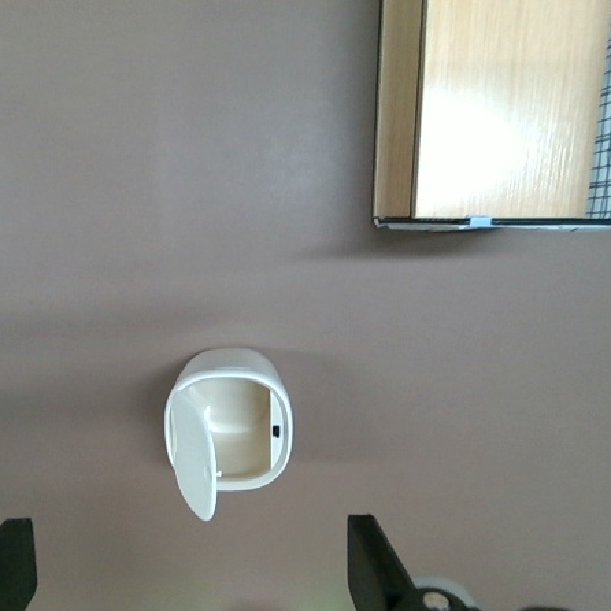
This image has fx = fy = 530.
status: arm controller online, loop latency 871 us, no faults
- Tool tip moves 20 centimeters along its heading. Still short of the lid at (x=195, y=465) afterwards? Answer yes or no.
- yes
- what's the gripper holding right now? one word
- nothing
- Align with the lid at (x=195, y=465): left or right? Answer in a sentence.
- Horizontally, the lid at (x=195, y=465) is offset from the gripper to the left.
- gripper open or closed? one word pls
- open
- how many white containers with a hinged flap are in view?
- just one
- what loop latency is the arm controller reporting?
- The arm controller reports a loop latency of 871 us.
